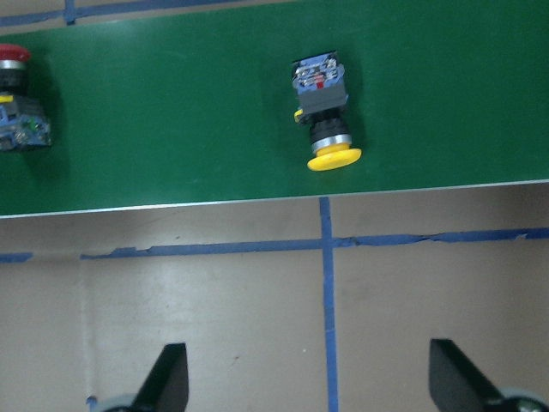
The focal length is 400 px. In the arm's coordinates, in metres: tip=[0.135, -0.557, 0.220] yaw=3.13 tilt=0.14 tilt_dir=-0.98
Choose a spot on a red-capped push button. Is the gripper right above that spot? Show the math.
Red-capped push button: at (10, 51)
Where the gripper would land: (309, 269)
Error right in the picture ≈ -0.222 m
Error up in the picture ≈ 0.182 m
Picture right, in the arm's axes = (cos(yaw), sin(yaw)) = (cos(3.13), sin(3.13)) = (-1.000, 0.012)
Picture up, in the arm's axes = (-sin(yaw), cos(yaw)) = (-0.012, -1.000)
Move = error right × picture right + error up × picture up = -0.222 × (-1.000, 0.012) + 0.182 × (-0.012, -1.000) = (0.220, -0.185) m
Goal = tip + move = (0.135, -0.557) + (0.220, -0.185) = (0.355, -0.742) m
Distance to move = √(0.220² + (-0.185)²) = 0.287 m
Lined up (within 0.02 m)? 0.287 ≥ 0.02, so no
